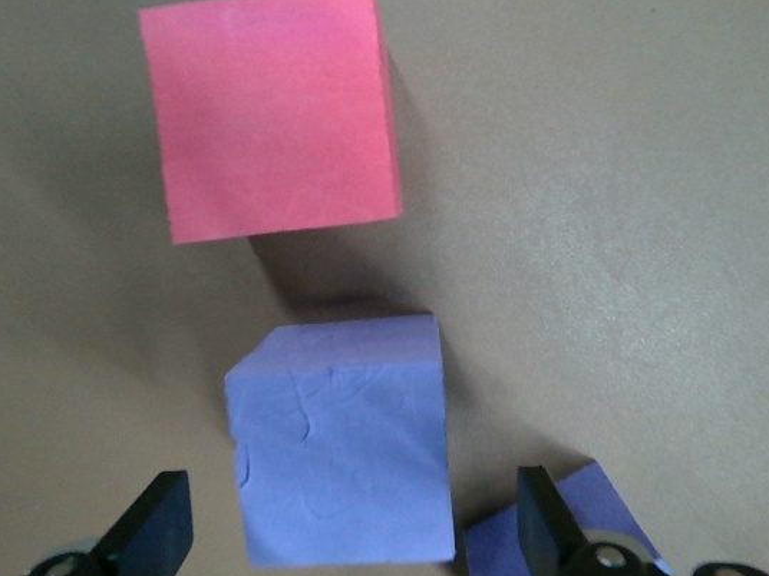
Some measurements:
8 cm of clearance, enough for the purple block seen at column 336, row 403? -> Yes
distance the purple block seen at column 336, row 403 and the pink cube seen at column 271, row 92
Measure in cm. Digits only. -> 8.1
In this picture, how far from the camera is the pink cube, in cm? Digits only. -> 13.7
How far into the scene is the purple block seen at column 336, row 403, counting from the camera, in cm? Digits only. -> 14.6
